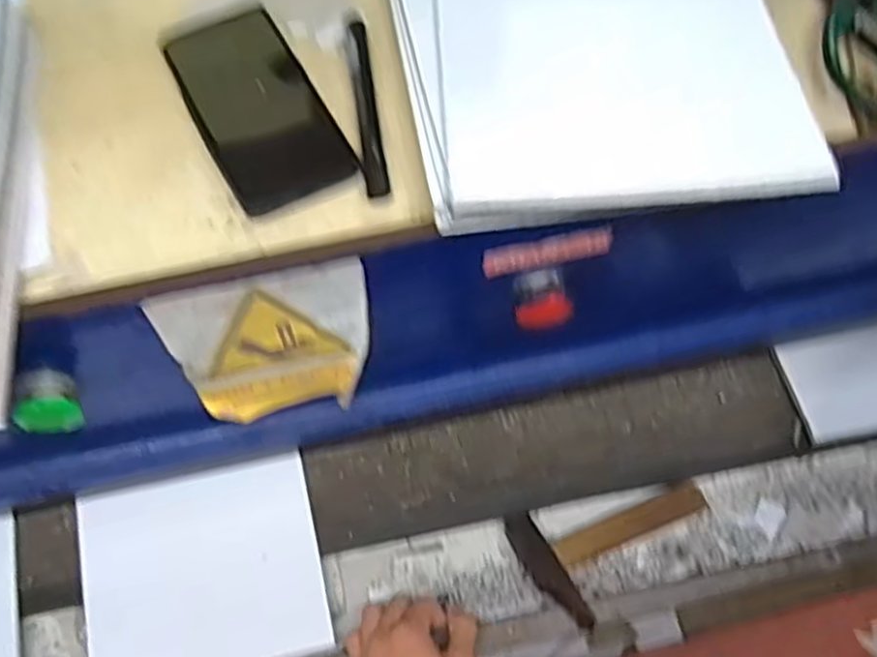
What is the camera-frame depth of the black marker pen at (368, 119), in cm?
48.2
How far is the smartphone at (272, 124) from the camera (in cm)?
48.6
